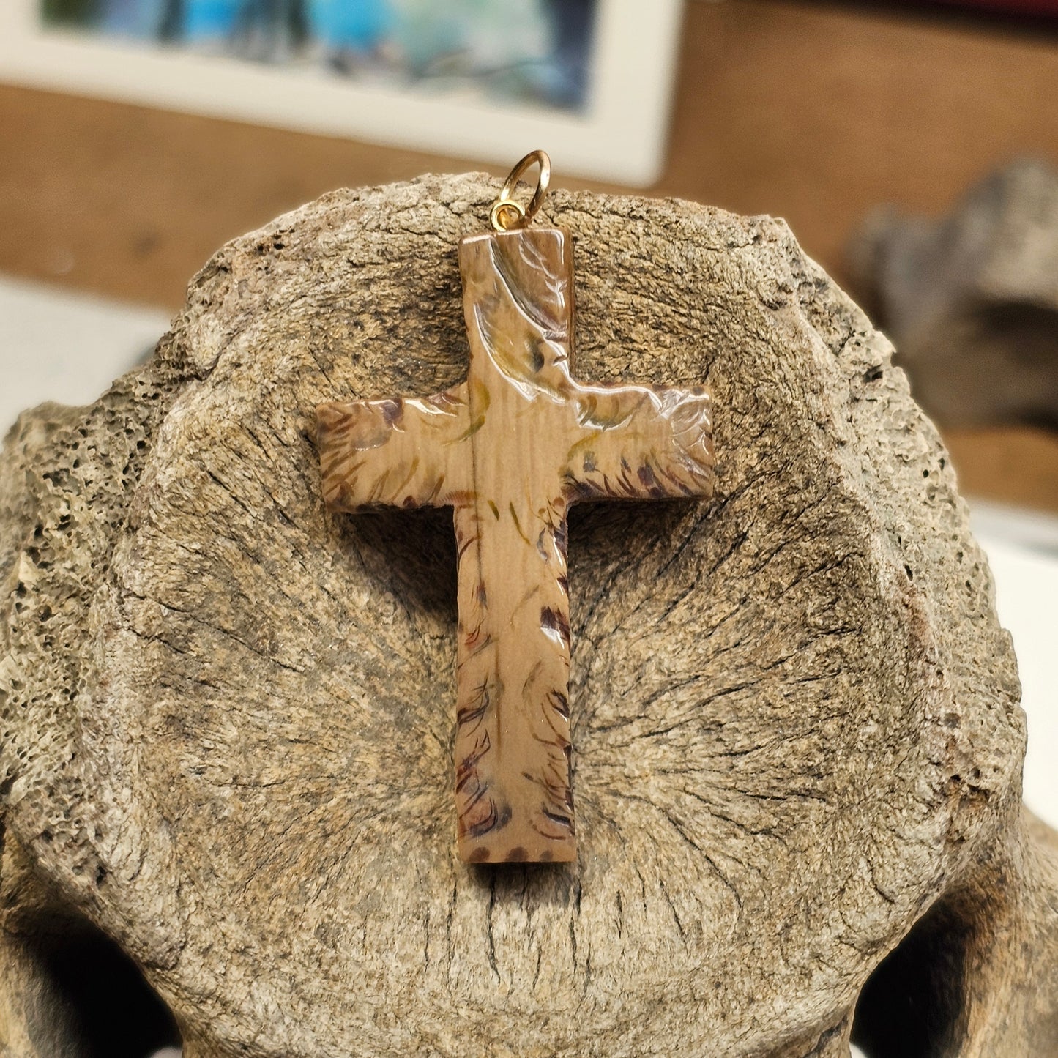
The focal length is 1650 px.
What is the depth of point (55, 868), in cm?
12.7
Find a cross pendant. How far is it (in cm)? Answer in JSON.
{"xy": [514, 518], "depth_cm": 13.2}
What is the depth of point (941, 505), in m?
0.136
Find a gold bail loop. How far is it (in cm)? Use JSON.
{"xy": [515, 209], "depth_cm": 13.2}
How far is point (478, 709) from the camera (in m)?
0.131
